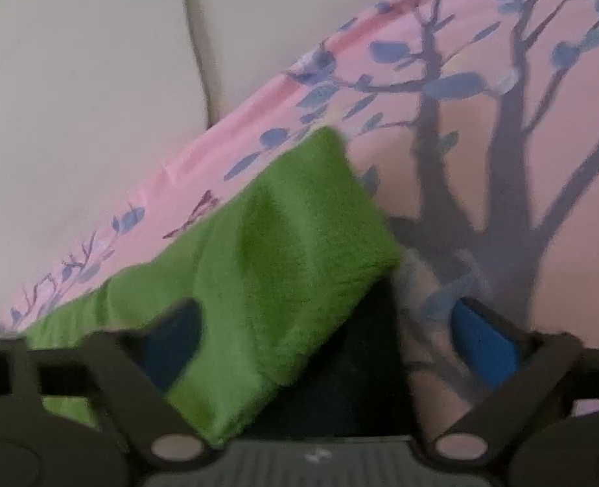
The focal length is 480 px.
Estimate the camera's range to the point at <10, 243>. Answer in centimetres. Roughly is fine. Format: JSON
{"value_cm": 55}
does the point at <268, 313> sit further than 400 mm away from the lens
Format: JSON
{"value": false}
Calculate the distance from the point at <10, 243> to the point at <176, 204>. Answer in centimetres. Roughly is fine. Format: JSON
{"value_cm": 28}
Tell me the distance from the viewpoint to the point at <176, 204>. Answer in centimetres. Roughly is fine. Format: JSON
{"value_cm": 46}
